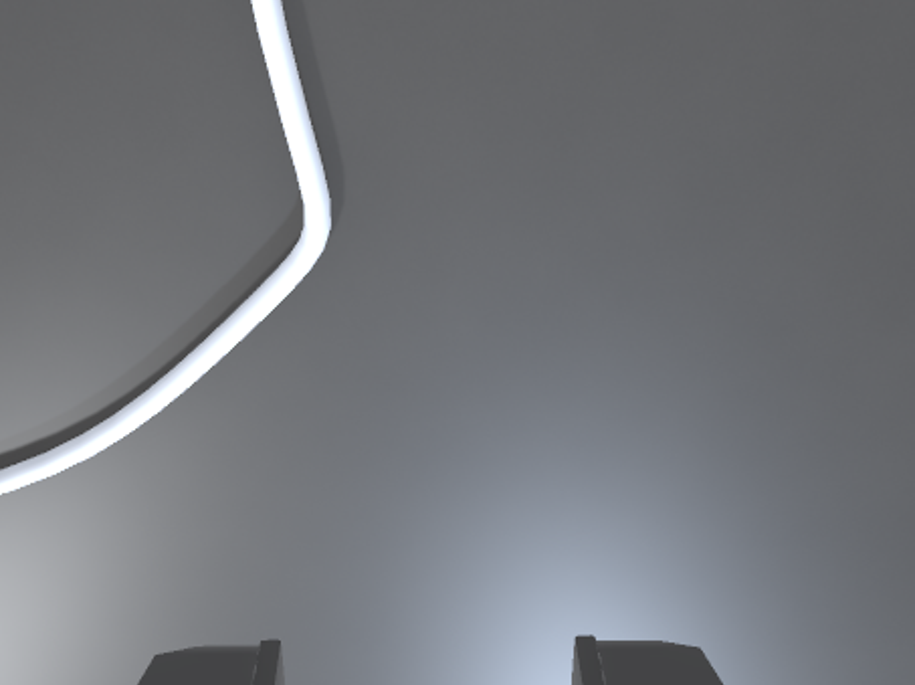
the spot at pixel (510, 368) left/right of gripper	Right.
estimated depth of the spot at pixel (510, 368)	0.213 meters.
